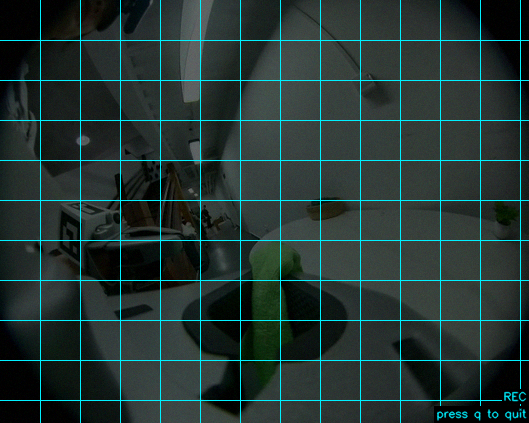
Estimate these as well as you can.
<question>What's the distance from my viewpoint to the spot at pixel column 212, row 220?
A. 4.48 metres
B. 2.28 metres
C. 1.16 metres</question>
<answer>A</answer>
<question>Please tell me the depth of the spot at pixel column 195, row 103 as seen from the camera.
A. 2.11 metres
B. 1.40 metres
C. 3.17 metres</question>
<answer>B</answer>
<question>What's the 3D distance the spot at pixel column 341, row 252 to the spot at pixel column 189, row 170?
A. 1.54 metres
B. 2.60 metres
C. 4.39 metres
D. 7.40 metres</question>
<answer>C</answer>
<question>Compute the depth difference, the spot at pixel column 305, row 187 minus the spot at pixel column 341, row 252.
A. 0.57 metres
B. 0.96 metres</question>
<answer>A</answer>
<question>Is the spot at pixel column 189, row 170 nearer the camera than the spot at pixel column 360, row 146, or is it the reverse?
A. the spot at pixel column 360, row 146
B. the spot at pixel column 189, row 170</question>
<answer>A</answer>
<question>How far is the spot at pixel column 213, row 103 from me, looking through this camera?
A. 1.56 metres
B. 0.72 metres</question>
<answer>A</answer>
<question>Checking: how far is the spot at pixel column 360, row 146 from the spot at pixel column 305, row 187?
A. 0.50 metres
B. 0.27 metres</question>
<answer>A</answer>
